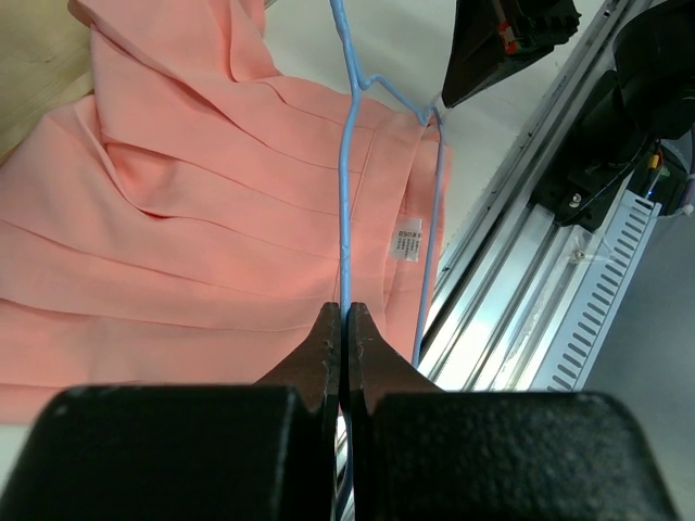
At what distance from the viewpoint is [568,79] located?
1.581 ft

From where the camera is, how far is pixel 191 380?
299 mm

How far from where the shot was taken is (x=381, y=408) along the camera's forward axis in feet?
0.13

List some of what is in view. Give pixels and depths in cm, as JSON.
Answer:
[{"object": "white label", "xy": [408, 238], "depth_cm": 37.8}]

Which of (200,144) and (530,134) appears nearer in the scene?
(200,144)

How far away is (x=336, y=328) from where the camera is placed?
0.12 m

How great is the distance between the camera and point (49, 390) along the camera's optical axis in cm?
30.1

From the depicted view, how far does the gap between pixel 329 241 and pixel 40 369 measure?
0.23m

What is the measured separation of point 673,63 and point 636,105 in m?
0.04

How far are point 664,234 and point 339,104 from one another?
1.130ft

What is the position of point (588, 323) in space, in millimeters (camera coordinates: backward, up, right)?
(-377, -57, 216)

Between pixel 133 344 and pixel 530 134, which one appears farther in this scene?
pixel 530 134

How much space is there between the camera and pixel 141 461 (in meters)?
0.03

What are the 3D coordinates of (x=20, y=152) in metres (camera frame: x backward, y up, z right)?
(-0.328, 0.083, -0.254)

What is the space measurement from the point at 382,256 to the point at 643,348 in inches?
9.78

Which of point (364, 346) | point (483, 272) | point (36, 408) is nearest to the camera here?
point (364, 346)

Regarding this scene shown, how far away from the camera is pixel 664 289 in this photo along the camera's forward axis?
1.292ft

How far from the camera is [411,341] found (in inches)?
13.86
